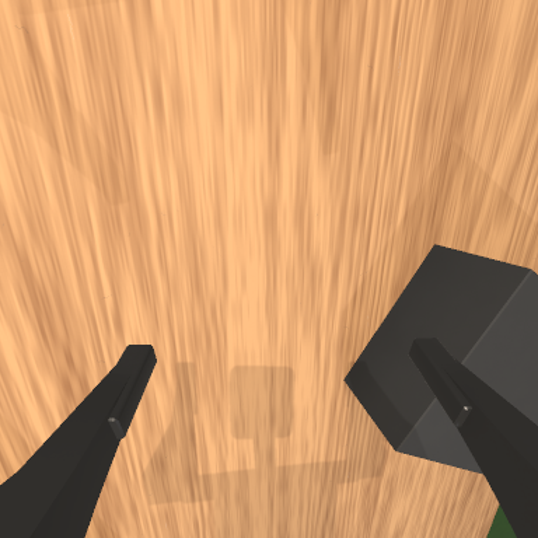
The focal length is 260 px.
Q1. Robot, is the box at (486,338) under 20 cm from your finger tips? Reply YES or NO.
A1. YES

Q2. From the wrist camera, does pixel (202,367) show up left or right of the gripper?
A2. left

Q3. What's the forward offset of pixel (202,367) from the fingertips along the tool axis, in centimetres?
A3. 5 cm

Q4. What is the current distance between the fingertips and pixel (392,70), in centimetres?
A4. 16 cm

